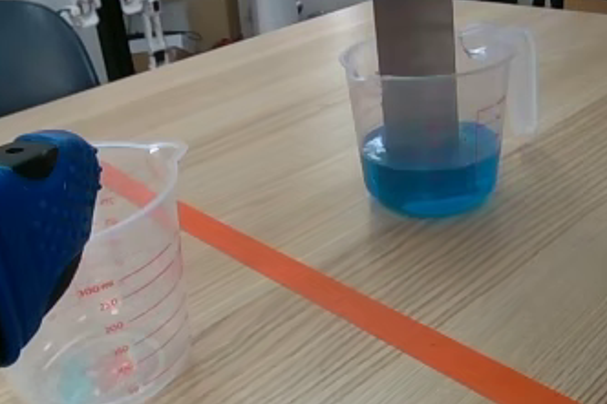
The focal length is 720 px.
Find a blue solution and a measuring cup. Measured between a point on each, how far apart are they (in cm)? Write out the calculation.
Blue solution: pixel (456, 181), depth ≈ 39.1 cm
Measuring cup: pixel (426, 130), depth ≈ 37.6 cm
Gap across the image ≈ 3.3 cm
Depth gap = 39.1 − 37.6 = 1.5 cm
Distance = √(gap across the image² + depth gap²) = √(3.3² + 1.5²) = 3.6 cm
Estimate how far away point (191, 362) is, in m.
0.312
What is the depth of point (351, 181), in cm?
45.8
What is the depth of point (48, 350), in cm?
25.9
